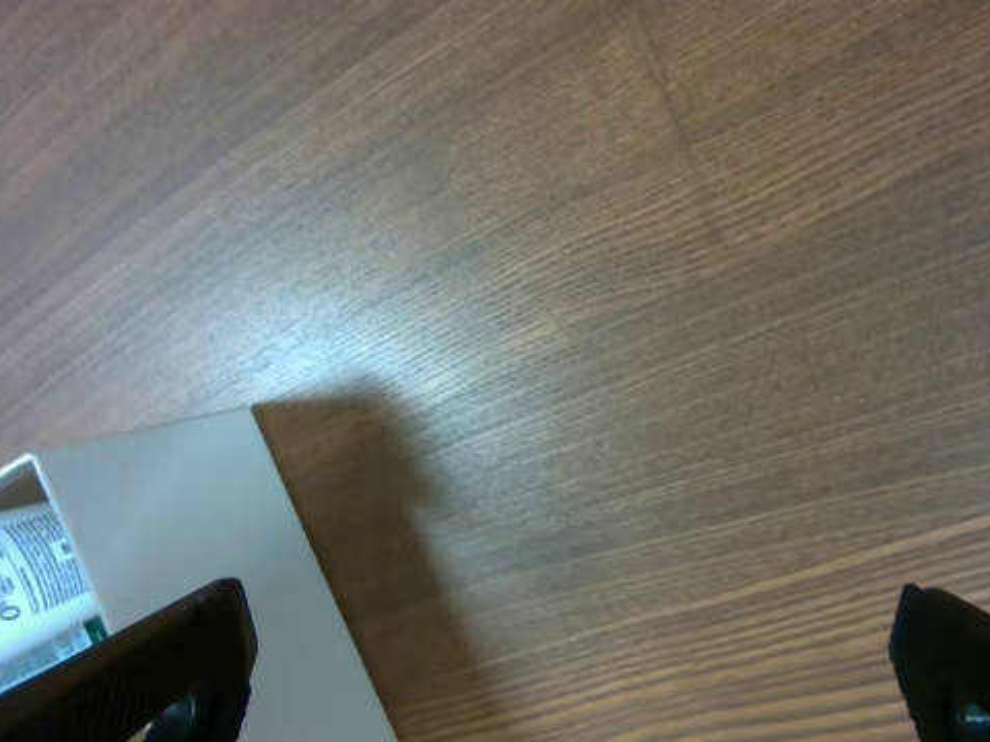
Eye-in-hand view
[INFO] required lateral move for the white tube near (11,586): Left
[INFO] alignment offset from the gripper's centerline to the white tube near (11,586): Left 0.214 m and down 0.103 m
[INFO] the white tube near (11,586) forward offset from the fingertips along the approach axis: 0.115 m
